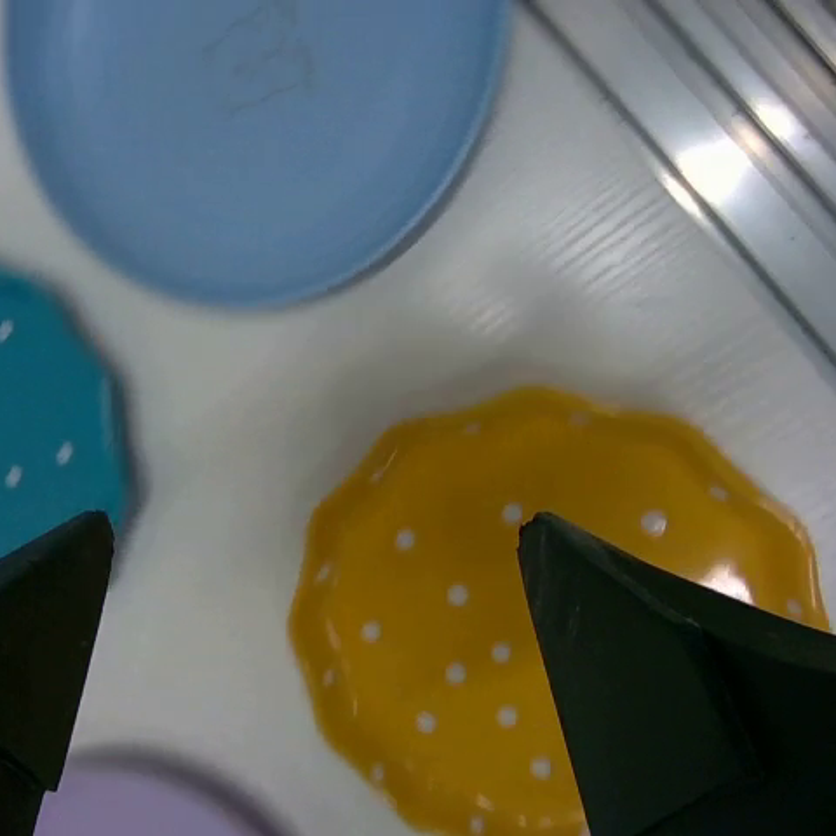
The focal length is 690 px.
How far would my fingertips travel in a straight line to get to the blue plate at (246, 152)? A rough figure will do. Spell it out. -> One hundred ninety millimetres.
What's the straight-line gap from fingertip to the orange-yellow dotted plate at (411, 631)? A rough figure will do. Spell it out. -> One hundred fifty-seven millimetres.
